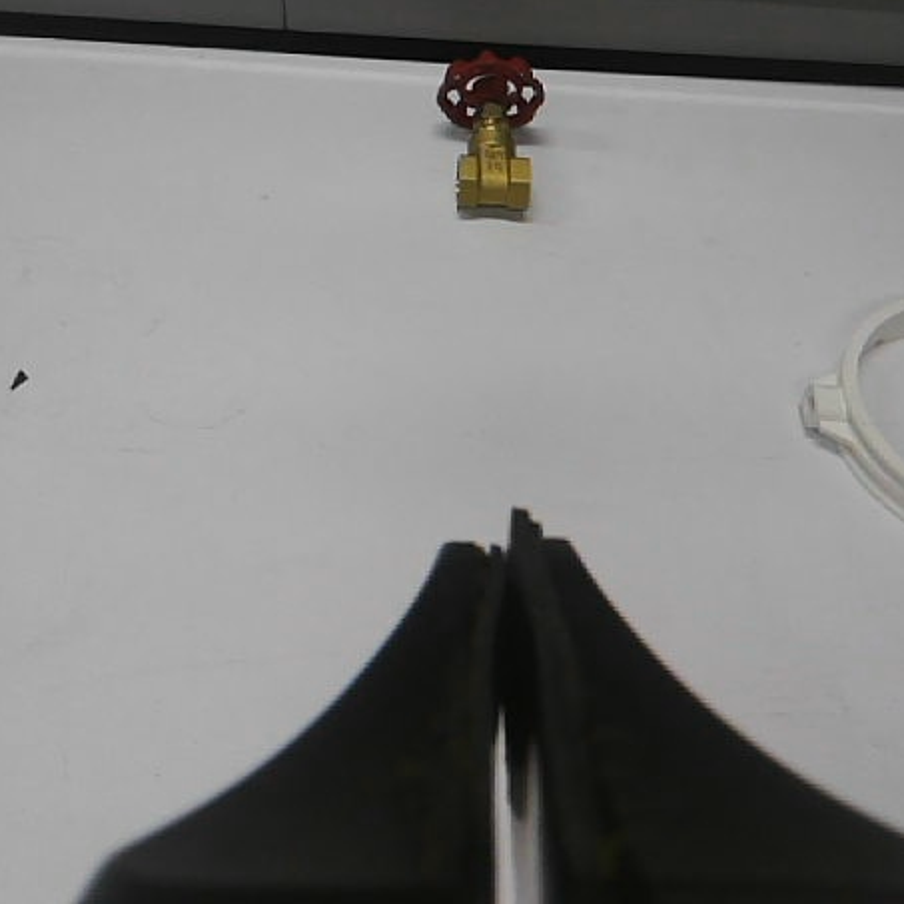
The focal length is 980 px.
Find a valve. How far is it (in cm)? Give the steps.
Location: (489, 94)
Opposite edges: (486, 205), (492, 52)
Apparent span = sqrt((492 - 486)**2 + (205 - 52)**2) = 153 px
Actual span ~ 7.5 cm
Depth = focal length * actual span / apparent span = 980 * 7.5 / 153 = 48.0 cm
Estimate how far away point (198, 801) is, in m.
0.292
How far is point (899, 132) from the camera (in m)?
0.539
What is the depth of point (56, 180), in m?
0.453
